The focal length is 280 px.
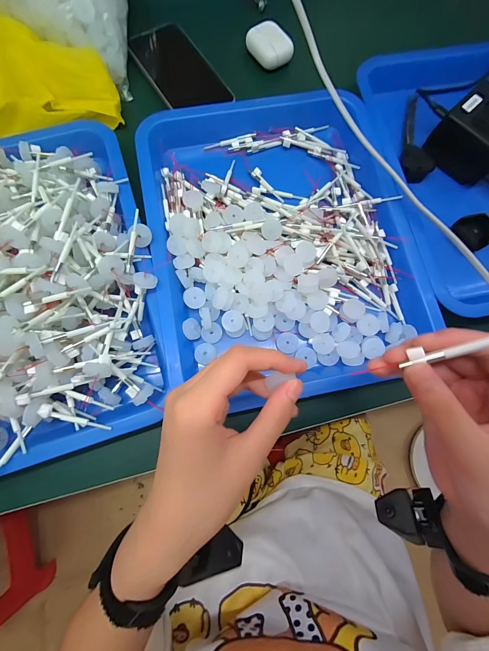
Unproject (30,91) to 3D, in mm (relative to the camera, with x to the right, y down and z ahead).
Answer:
(-234, -256, 305)

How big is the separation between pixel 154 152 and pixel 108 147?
4.7 cm

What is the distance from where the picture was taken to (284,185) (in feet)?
1.061

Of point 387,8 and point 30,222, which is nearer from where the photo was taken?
point 30,222

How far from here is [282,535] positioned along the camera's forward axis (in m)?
0.367

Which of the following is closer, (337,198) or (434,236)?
(434,236)

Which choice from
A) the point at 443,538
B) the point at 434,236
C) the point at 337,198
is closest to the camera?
the point at 443,538

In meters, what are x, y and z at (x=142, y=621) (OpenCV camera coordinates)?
(-0.067, 0.194, 0.183)

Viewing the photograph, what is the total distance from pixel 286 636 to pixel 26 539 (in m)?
0.892

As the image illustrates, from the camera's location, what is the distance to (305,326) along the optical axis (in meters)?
0.277

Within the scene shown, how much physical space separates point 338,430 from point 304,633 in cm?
29.7

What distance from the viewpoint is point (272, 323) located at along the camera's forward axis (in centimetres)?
27.9

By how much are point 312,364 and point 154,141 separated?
0.962 ft

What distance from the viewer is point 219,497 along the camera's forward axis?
0.507 feet

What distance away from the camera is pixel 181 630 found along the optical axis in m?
0.332

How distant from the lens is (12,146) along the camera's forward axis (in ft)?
0.928

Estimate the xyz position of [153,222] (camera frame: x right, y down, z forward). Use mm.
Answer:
(-91, -103, 280)

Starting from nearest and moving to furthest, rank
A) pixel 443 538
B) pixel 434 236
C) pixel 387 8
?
pixel 443 538, pixel 434 236, pixel 387 8

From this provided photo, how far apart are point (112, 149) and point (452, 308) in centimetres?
38.5

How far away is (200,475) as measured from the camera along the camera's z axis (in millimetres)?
151

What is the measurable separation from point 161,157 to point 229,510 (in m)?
0.344

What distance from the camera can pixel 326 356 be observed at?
0.909 ft

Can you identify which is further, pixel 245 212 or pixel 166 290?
pixel 245 212
